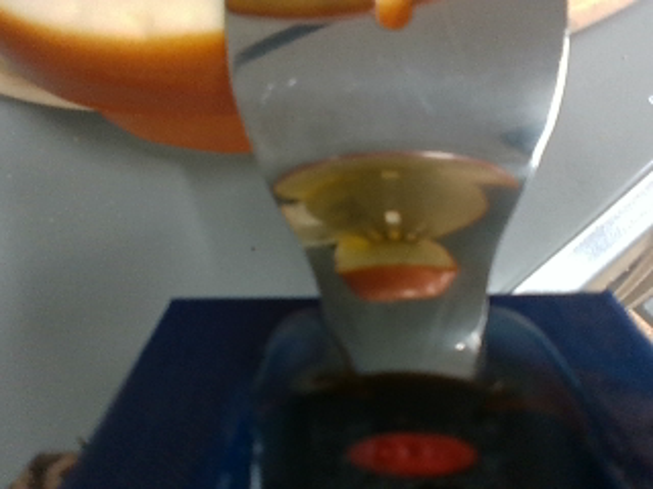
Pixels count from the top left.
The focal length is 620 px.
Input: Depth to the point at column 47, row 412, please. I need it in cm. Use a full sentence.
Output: In camera coordinates, the point at column 47, row 412 has a depth of 12.6 centimeters.
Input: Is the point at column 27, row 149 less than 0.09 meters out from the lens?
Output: no
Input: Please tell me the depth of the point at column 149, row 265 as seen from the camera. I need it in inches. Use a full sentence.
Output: The point at column 149, row 265 lies at roughly 5.2 inches from the camera.
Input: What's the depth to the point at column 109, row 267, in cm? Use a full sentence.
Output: The point at column 109, row 267 appears at a camera distance of 13.1 centimeters.
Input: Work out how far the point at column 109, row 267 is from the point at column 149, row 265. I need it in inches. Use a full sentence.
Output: The point at column 149, row 265 lies at a distance from the point at column 109, row 267 of about 0.3 inches.
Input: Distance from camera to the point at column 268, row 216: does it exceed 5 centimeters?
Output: yes
